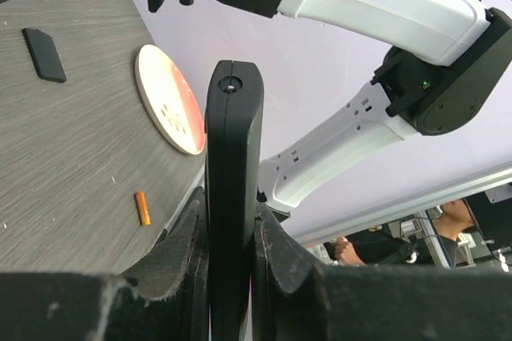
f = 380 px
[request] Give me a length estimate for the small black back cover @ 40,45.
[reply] around 62 millimeters
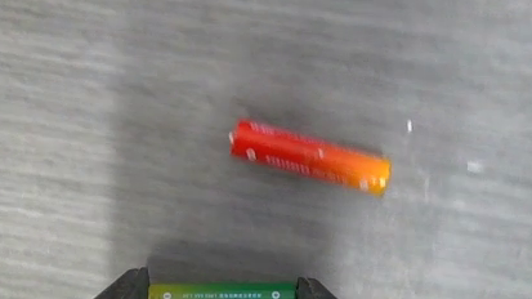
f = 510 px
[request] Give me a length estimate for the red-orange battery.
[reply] around 43 millimeters
